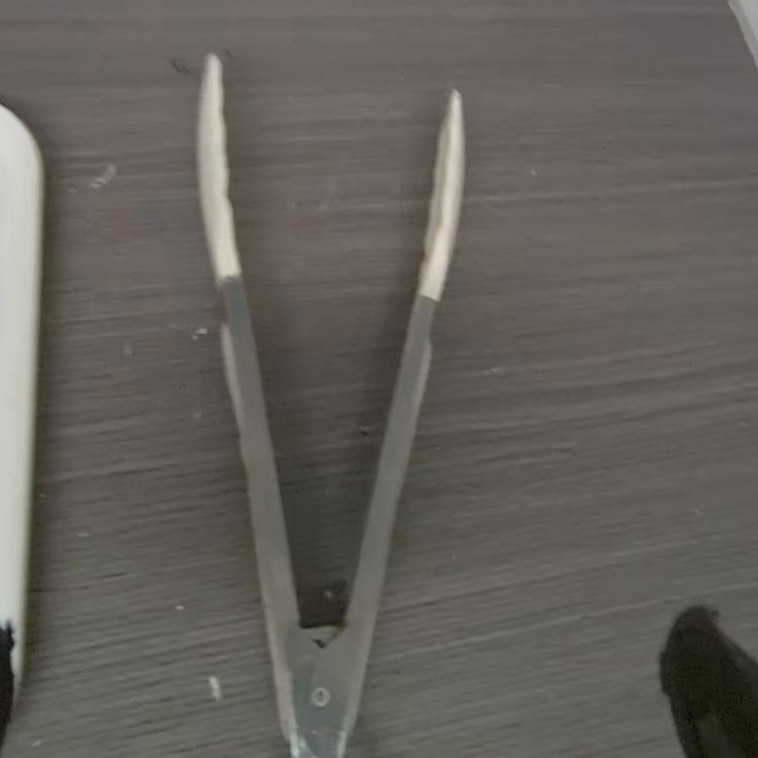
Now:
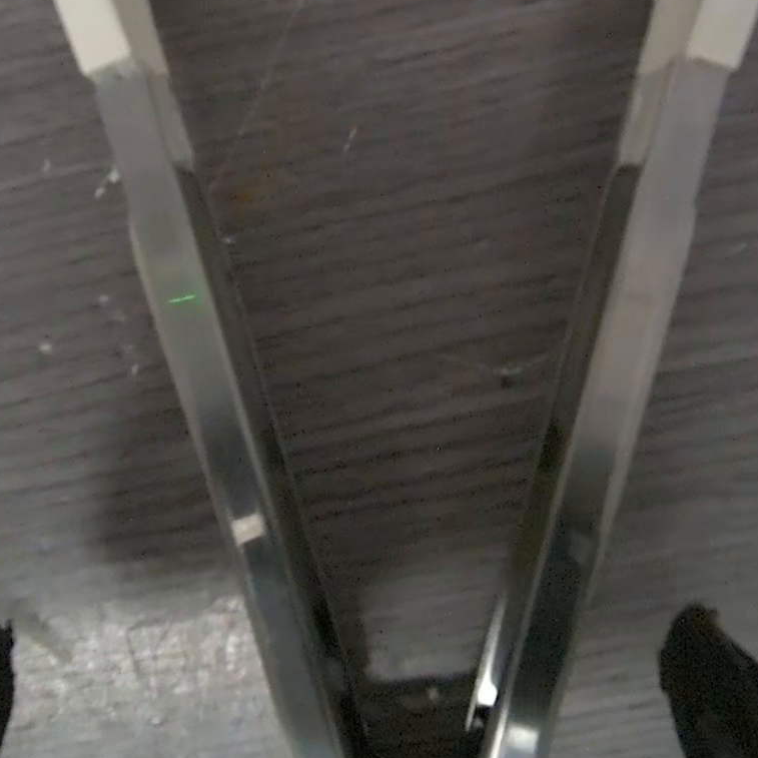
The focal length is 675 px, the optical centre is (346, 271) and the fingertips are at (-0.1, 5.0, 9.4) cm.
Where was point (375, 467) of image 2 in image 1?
[308, 469]
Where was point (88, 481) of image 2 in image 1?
[166, 468]
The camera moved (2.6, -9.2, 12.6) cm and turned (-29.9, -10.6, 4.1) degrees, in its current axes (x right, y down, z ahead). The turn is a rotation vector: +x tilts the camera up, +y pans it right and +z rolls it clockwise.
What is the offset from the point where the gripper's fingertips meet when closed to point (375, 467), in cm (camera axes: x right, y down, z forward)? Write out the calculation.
Same point in image 1: (308, 469)
Lens distortion: small
Without the rotation = (308, 469) rotated by (29.9, 10.6, -4.1) degrees = (437, 105)
Disparity in y = 105 - 467 = -362 px
Pixels from centre = 105 - 271 = -166 px
Depth = (focal length × move down - pixels from centre × move ahead) / disparity = (675 × (-9.2) - (-166) × 12.6) / (-362) = (-6210 - (-2091.6)) / (-362) = -4118.4 / (-362) = 11.4 cm
Right of the camera ≈ 0.5 cm
Down from the camera ≈ 3.1 cm
Offset = (right, down, depth) - fingertips = (0.5, 3.1, 11.4) - (-0.1, 5.0, 9.4) = (0.6, -1.9, 2.0) cm
If I closed now, would that point be between the fingertips? no
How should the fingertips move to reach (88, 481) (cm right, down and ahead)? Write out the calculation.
Same point in image 1: (166, 468)
Lens distortion: small
Without the rotation = (166, 468) rotated by (29.9, 10.6, -4.1) degrees = (300, 114)
Disparity in y = 114 - 481 = -367 px
Pixels from centre = 114 - 271 = -157 px
Depth = (focal length × move down - pixels from centre × move ahead) / disparity = (675 × (-9.2) - (-157) × 12.6) / (-367) = (-6210 - (-1978.2)) / (-367) = -4231.8 / (-367) = 11.5 cm
Right of the camera ≈ -4.4 cm
Down from the camera ≈ 3.3 cm
Offset = (right, down, depth) - fingertips = (-4.4, 3.3, 11.5) - (-0.1, 5.0, 9.4) = (-4.3, -1.7, 2.1) cm
If I closed now, would that point be between the fingertips? no
